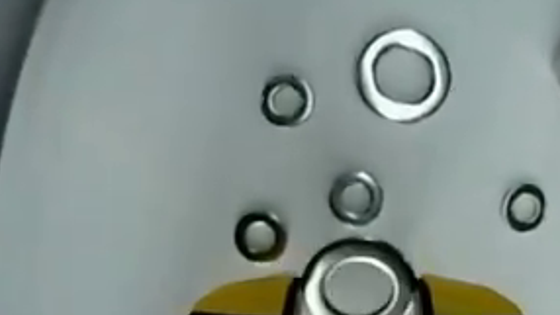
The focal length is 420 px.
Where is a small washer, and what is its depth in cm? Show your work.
Location: (353, 179)
Endpoints: (356, 171), (356, 225)
Span in pixels = 225 − 171 = 54 px
Physical span ≈ 2.0 cm
Depth = focal length × physical span / span in pixels = 420 × 2.0 / 54 = 15.6 cm
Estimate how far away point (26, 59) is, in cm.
15.4
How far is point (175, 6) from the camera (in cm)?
15.8
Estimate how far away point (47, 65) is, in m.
0.153
